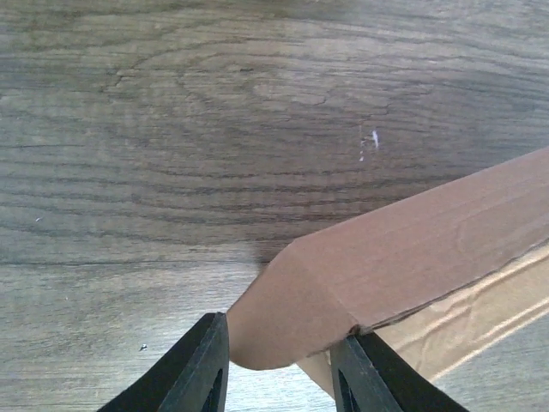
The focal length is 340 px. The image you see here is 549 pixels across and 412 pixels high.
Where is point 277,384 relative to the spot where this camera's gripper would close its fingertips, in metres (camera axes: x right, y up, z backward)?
(-0.001, -0.071, -0.105)

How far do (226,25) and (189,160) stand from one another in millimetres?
89

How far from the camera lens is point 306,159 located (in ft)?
0.699

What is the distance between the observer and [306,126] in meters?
0.215

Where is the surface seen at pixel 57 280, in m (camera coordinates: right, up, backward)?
(-0.119, -0.038, -0.179)

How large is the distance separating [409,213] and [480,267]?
0.085 ft

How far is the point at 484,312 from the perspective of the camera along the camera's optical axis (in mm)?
110

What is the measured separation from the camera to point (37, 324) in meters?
0.176

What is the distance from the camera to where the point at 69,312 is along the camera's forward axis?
7.06 inches

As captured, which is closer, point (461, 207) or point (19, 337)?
point (461, 207)

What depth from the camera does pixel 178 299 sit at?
191mm

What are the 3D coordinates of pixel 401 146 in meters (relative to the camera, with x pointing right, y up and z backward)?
(0.084, 0.043, -0.228)

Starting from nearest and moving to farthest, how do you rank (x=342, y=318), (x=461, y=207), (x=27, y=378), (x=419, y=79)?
(x=342, y=318)
(x=461, y=207)
(x=27, y=378)
(x=419, y=79)

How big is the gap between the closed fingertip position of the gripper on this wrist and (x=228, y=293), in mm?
108

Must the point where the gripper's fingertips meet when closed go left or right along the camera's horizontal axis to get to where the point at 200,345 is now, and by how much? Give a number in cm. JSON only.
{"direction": "left", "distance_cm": 1.7}

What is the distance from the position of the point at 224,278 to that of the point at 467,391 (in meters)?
0.183

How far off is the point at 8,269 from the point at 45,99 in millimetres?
94

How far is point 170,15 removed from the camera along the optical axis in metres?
0.201

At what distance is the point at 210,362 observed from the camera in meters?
0.075

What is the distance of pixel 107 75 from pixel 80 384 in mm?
172

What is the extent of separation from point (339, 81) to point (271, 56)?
47 millimetres

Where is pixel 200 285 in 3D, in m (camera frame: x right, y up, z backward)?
(-0.045, -0.044, -0.195)

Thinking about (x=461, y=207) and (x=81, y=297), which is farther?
(x=81, y=297)

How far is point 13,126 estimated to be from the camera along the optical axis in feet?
0.589

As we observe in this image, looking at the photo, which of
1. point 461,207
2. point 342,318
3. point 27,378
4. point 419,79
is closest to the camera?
point 342,318

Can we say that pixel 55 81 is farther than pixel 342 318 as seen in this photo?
Yes

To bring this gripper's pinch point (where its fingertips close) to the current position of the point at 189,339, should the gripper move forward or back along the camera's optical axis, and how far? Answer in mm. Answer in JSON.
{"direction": "back", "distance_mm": 22}
